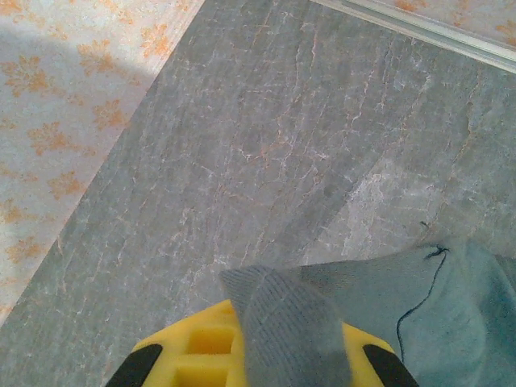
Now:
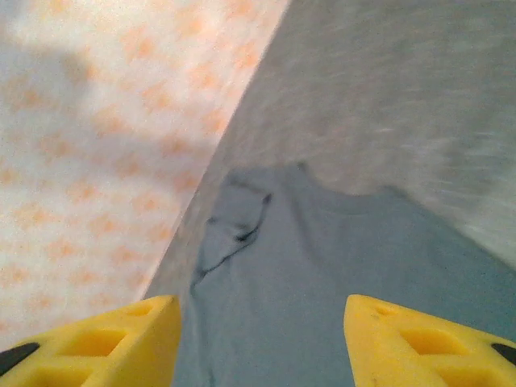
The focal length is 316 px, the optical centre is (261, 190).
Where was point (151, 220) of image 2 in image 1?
[16, 232]
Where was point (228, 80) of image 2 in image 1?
[133, 65]
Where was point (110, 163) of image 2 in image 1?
out of view
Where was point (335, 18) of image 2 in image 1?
[267, 20]
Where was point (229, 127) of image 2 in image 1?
[130, 122]
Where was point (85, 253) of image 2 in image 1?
out of view
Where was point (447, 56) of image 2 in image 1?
[382, 88]
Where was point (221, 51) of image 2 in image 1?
[126, 29]
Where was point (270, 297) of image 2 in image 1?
hidden
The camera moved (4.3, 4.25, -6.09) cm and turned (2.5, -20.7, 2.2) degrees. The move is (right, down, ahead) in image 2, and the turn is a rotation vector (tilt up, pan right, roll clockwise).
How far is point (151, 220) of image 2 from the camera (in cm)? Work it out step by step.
In image 1: (16, 232)
Lens distortion: small
With the camera's turn undone = (16, 232) rotated by (-2.5, 20.7, -2.2) degrees = (165, 244)
Shift in y = 244 − 220 = 24 px
Pixels from centre = 244 − 190 = 54 px
Depth = (focal length × move down − pixels from centre × move ahead) / shift = (316 × 4.25 − 54 × (-6.09)) / 24 = (1343 − (-328.86)) / 24 = 1671.86 / 24 = 69.7 cm
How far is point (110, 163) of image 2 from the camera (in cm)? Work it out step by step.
In image 1: out of view, so can't triangulate
Depth ≈ 58.4 cm
